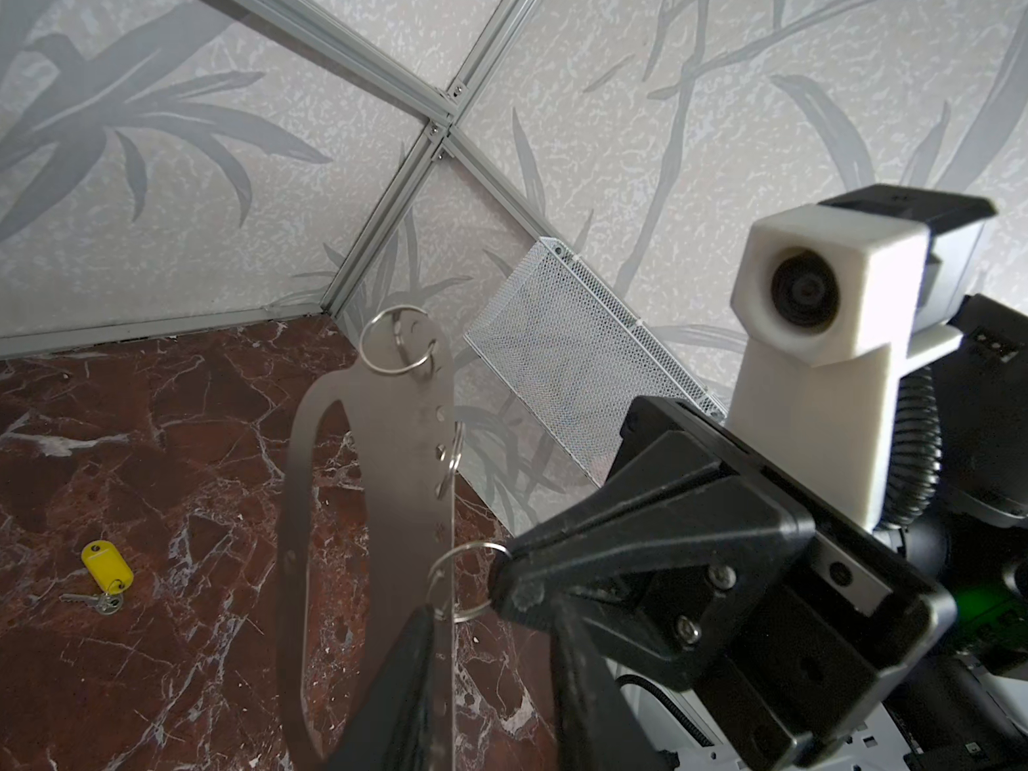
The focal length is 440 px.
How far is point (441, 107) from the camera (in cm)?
65.9
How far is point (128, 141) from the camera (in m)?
0.413
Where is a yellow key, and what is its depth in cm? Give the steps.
Position in the image: (100, 556)
Edges: (90, 542), (124, 590)
Size in the image = √((124 − 90)² + (590 − 542)²) = 59 px
Physical size ≈ 4.9 cm
Depth = focal length × physical size / size in the image = 440 × 4.9 / 59 = 36.5 cm
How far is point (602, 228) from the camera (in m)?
0.663
